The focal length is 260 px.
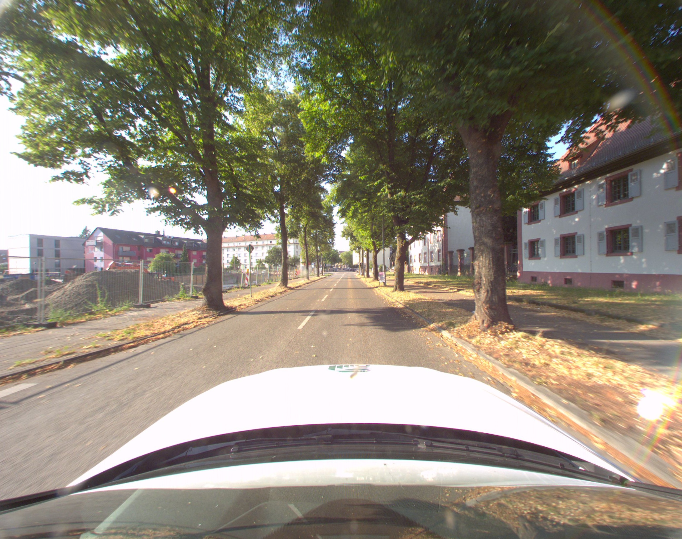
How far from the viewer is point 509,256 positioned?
24.3 meters

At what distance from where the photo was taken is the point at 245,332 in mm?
6628

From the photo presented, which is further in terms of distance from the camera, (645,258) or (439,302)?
(645,258)

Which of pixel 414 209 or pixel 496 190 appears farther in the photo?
pixel 414 209

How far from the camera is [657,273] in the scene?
12.7 metres

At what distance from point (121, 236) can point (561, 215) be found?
9536cm

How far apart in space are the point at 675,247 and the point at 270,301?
19.7 meters

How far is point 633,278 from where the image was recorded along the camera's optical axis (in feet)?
44.8

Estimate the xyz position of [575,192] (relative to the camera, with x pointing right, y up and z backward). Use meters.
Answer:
(15.37, 4.99, -17.06)

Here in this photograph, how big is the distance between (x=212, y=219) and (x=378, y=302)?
7.86 m

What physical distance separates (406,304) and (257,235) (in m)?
16.5

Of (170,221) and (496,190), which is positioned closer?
(496,190)

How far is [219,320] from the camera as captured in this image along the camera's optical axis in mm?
8664

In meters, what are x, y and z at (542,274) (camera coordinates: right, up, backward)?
(15.48, -0.48, -20.03)

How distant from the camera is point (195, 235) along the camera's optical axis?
9.46 m

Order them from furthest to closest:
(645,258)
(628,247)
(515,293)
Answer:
(628,247)
(645,258)
(515,293)

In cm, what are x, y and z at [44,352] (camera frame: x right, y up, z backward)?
(-603, -166, -510)

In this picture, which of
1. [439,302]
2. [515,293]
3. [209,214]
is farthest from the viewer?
[515,293]

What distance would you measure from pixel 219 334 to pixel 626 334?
9.06m

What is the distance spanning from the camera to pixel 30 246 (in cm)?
7114

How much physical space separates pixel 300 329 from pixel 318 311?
2.75m

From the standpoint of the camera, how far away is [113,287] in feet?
64.1

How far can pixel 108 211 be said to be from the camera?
11287 millimetres
